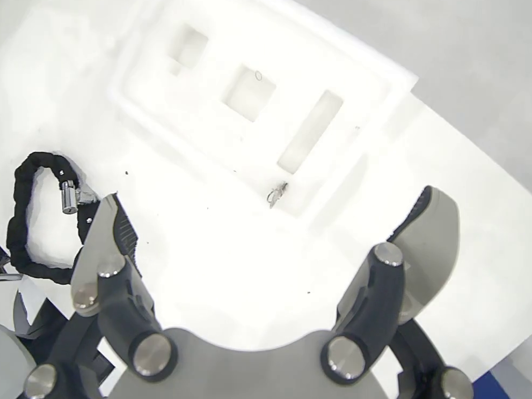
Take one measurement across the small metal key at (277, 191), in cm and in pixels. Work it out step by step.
Real span ≈ 3.1 cm
Edges: (268, 203), (286, 182)
Apparent span = √((286 - 268)² + (203 - 182)²) = 28 px
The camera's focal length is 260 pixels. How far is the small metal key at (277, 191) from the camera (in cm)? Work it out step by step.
Depth = focal length · real span / apparent span = 260 · 3.1 / 28 = 28.8 cm
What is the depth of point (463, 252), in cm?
28.4
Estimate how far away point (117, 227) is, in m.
0.101
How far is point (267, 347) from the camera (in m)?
0.354
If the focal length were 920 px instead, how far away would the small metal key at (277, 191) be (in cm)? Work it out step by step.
Depth = focal length · real span / apparent span = 920 · 3.1 / 28 = 101.9 cm
